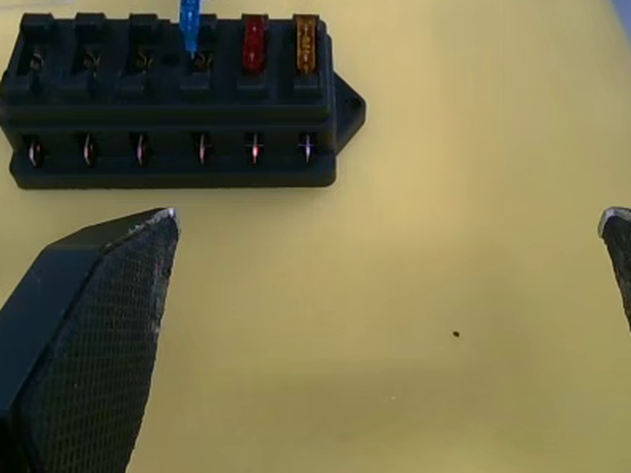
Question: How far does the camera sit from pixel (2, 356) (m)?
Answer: About 0.062 m.

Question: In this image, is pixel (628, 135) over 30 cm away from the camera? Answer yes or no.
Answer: No.

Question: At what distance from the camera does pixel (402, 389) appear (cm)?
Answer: About 15.8 cm.

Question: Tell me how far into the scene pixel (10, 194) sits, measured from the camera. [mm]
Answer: About 192 mm.

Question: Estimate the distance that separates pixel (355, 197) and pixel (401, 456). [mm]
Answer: About 74 mm.

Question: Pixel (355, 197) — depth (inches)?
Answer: About 7.4 in.

